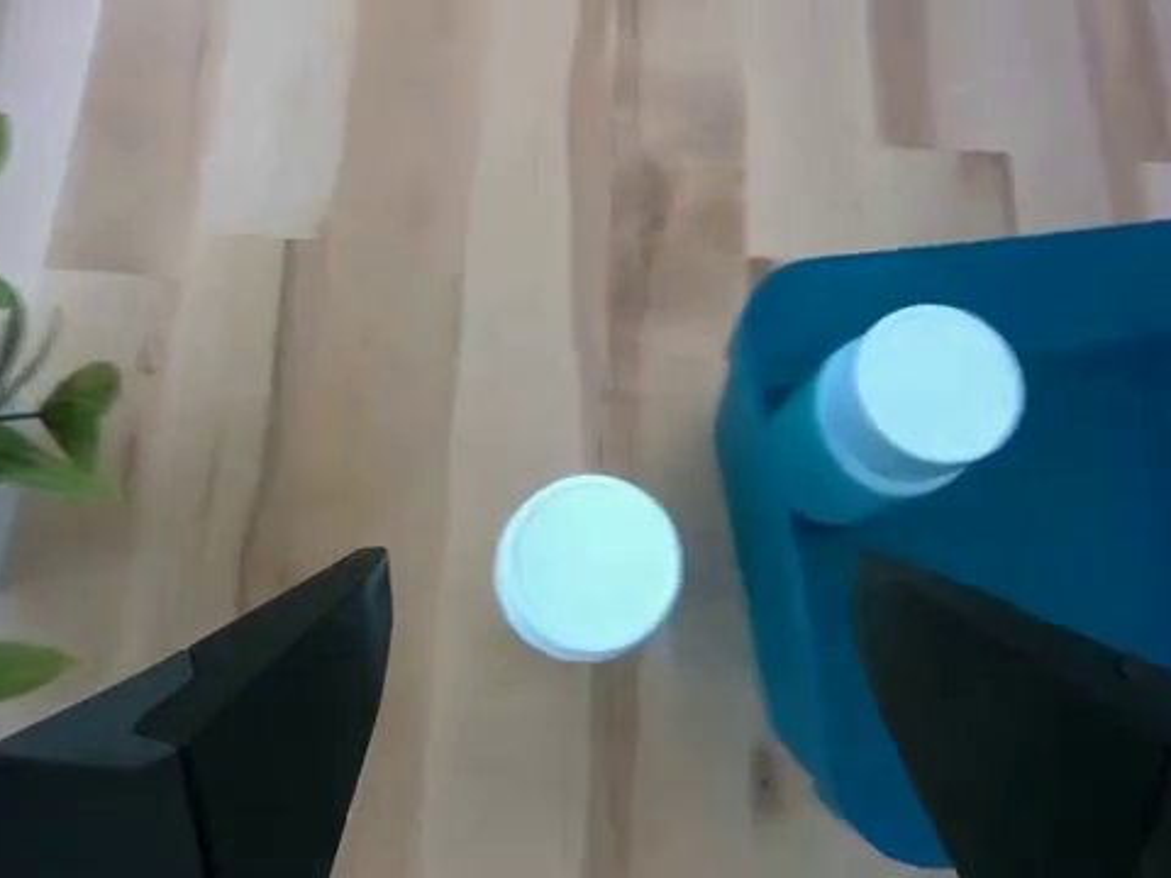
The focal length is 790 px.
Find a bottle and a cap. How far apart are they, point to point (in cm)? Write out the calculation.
Bottle: at (906, 410), depth ≈ 16.3 cm
Cap: at (586, 576), depth ≈ 15.5 cm
Difference in the image plane ≈ 7.4 cm
Depth difference = 16.3 − 15.5 = 0.8 cm
Straight-line distance = √(difference in the image plane² + depth difference²) = √(7.4² + 0.8²) = 7.4 cm
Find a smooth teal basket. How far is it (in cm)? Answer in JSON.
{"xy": [1140, 520], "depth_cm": 23.3}
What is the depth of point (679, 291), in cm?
24.7
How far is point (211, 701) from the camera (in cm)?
6.4
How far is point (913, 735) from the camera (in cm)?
9.1
